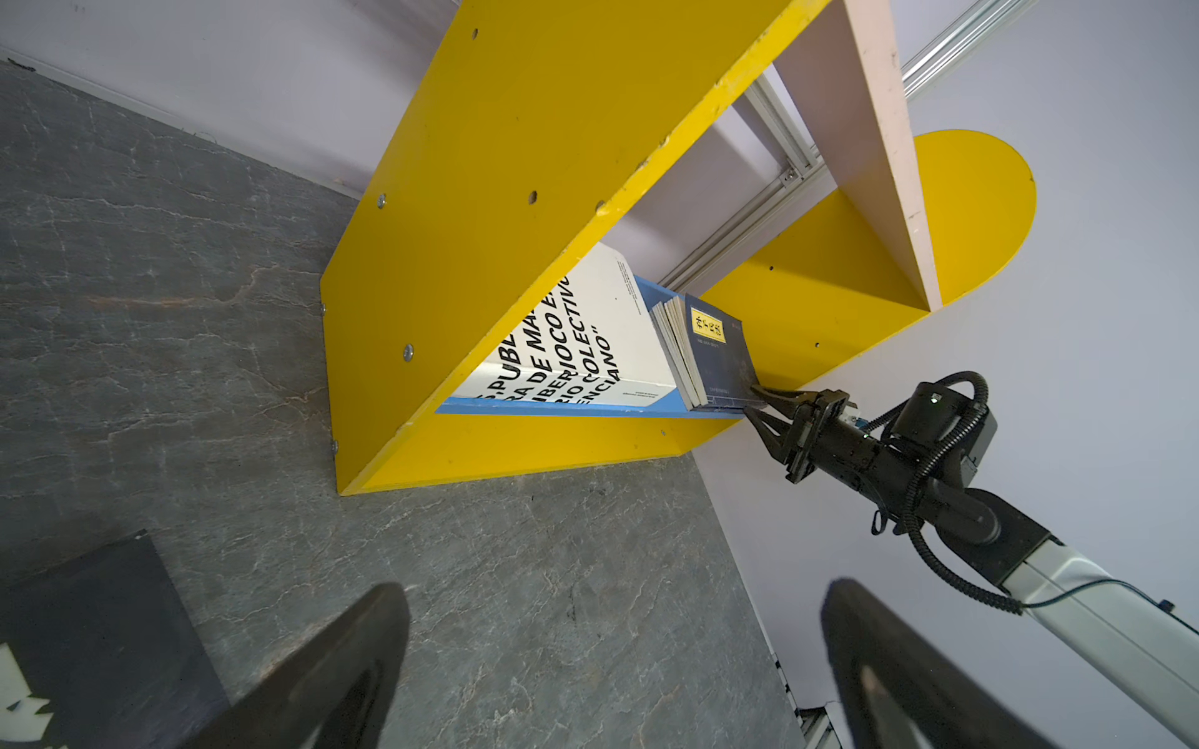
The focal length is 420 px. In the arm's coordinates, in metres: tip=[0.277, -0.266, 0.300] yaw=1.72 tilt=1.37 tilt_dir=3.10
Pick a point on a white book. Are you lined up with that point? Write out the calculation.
White book: at (581, 352)
Where the gripper would land if lowered straight down: below the image
Error right in the image ≈ 0.063 m
Error up in the image ≈ 0.209 m
Image right, in the arm's axes = (cos(yaw), sin(yaw)) = (cos(1.72), sin(1.72)) = (-0.149, 0.989)
Image up, in the arm's axes = (-sin(yaw), cos(yaw)) = (-0.989, -0.149)
Move = error right × image right + error up × image up = 0.063 × (-0.149, 0.989) + 0.209 × (-0.989, -0.149) = (-0.216, 0.031) m
New position = tip + move = (0.277, -0.266) + (-0.216, 0.031) = (0.061, -0.235) m
Distance to move = √((-0.216)² + 0.031²) = 0.218 m
Lined up (within 0.02 m)? 0.218 ≥ 0.02, so no
